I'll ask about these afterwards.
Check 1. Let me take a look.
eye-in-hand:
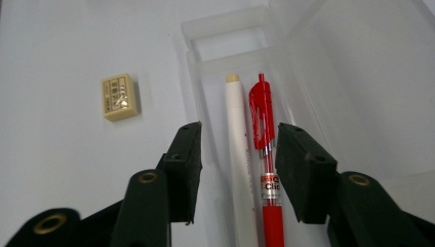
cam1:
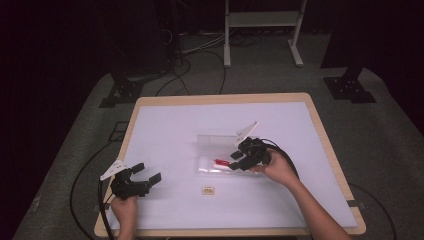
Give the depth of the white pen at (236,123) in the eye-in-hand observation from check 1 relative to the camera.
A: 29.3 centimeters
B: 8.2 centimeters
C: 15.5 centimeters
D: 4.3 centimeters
C
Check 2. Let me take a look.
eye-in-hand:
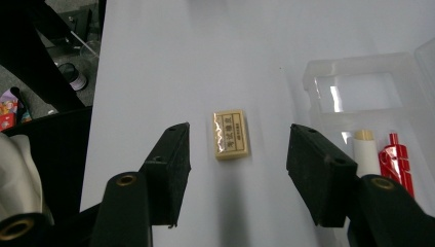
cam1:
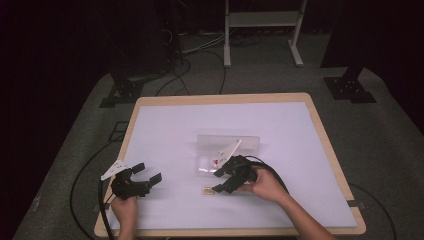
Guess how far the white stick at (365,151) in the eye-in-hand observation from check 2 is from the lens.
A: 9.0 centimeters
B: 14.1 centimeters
B
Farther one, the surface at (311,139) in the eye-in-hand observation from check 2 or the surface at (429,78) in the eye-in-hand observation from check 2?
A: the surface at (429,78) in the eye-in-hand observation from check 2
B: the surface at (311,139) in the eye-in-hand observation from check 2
A
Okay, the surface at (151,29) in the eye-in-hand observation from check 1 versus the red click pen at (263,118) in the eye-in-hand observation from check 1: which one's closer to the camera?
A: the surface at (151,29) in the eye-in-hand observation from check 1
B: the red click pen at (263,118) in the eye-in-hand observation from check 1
B
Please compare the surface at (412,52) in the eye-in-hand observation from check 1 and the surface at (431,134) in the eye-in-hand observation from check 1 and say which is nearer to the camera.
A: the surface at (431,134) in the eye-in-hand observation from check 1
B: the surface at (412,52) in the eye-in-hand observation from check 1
A
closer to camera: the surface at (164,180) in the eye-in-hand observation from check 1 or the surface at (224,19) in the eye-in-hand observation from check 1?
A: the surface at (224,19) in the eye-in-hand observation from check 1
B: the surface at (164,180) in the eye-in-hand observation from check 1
B
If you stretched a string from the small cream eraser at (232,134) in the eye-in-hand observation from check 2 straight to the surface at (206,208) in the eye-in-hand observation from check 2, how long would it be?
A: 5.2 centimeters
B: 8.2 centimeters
A
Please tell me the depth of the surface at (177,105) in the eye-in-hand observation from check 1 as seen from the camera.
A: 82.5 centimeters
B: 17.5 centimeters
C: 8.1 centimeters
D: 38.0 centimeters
B
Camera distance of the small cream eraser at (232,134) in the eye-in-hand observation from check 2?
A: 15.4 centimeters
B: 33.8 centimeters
A
